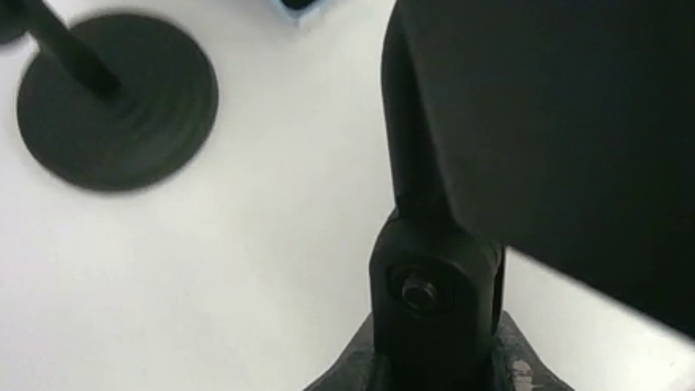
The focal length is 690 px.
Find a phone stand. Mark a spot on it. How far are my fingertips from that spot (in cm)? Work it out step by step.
Where the fingertips would meet: pixel (440, 324), depth ~ 14.9 cm
Phone stand: pixel (119, 89), depth ~ 38.2 cm
Ahead = object depth - fingertip depth = 38.2 - 14.9 = 23.3 cm
Right of the fingertips ~ -18.3 cm
Down from the fingertips ~ -10.2 cm
Distance = sqrt(ahead**2 + right**2 + down**2) = sqrt(23.3**2 + (-18.3)**2 + (-10.2)**2) = 31.3 cm
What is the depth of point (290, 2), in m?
0.383
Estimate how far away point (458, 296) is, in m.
0.105
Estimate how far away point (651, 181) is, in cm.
6.2
